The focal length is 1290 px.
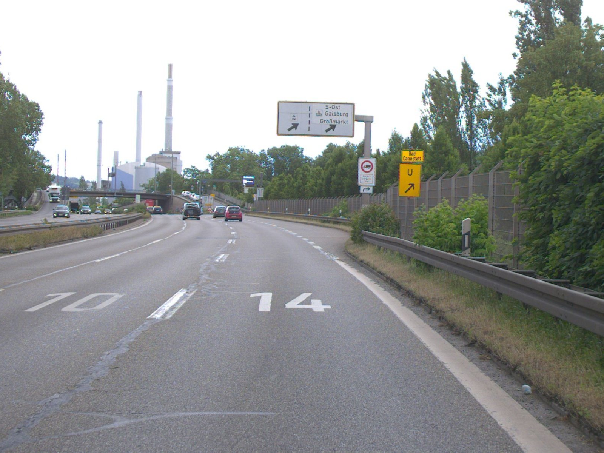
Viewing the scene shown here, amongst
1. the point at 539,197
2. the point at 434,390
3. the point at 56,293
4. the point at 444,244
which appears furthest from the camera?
the point at 444,244

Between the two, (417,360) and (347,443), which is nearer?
(347,443)

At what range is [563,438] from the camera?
850 centimetres

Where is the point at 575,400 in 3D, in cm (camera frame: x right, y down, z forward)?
(195, 123, 918)

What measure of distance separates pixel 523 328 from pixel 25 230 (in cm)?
3470

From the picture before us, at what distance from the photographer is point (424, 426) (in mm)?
9074

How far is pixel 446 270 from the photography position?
21578 mm

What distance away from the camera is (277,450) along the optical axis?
8.08 m

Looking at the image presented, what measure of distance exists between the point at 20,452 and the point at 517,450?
307cm

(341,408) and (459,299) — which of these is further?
(459,299)

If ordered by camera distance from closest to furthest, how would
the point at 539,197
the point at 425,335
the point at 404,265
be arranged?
the point at 425,335, the point at 539,197, the point at 404,265

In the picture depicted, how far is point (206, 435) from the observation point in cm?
849

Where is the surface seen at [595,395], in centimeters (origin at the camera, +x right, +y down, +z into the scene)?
(210, 120, 924)

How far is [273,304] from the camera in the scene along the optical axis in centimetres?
1919

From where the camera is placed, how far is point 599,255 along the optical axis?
46.4 feet

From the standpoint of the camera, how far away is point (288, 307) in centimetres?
1905

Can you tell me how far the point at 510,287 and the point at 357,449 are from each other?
25.7ft

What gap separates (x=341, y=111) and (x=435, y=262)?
51.4m

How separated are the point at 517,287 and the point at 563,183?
185cm

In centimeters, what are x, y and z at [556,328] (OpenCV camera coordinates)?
(256, 102, 1298)

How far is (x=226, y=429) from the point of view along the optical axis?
8.83 metres

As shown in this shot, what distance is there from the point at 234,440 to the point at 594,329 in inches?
154
